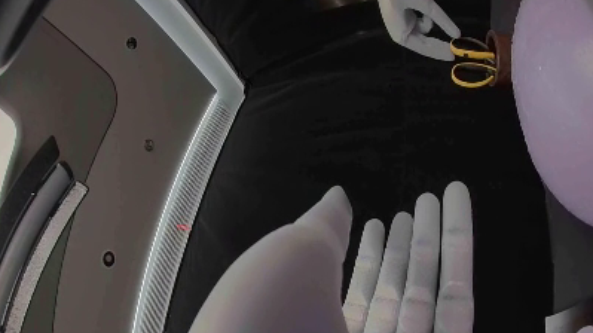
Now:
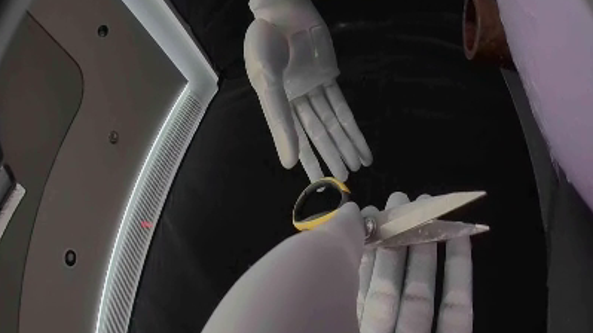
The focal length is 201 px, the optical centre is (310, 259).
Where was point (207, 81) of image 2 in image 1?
[234, 89]
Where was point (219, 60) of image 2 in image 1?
[244, 69]
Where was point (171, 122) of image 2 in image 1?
[202, 130]
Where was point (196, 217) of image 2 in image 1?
[234, 219]
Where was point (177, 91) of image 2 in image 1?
[207, 100]
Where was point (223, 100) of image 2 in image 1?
[250, 108]
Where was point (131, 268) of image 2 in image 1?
[167, 268]
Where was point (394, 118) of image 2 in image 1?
[419, 123]
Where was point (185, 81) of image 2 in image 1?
[213, 90]
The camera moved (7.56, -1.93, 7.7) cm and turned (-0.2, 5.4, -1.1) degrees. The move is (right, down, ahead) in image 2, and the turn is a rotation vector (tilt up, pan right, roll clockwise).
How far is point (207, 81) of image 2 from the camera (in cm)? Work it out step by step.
Same point in image 1: (234, 89)
Lens distortion: too large to triangulate
Depth by eye ≈ 121.4 cm
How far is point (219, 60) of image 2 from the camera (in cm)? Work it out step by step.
Same point in image 1: (244, 69)
Lens distortion: too large to triangulate
Depth by eye ≈ 117.2 cm
